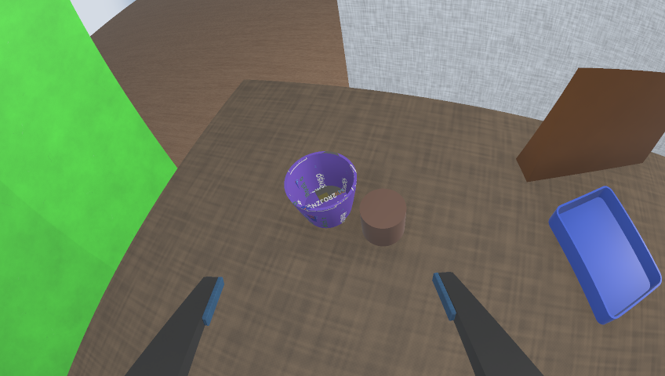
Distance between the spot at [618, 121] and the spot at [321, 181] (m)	0.24 m
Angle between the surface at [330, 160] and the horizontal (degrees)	81 degrees
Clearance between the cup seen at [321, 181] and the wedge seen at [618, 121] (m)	0.14 m
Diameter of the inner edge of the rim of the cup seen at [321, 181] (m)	0.05 m
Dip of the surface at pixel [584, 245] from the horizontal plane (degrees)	0 degrees
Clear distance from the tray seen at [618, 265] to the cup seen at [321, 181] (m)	0.15 m
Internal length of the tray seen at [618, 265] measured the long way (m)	0.09 m
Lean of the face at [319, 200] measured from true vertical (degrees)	90 degrees
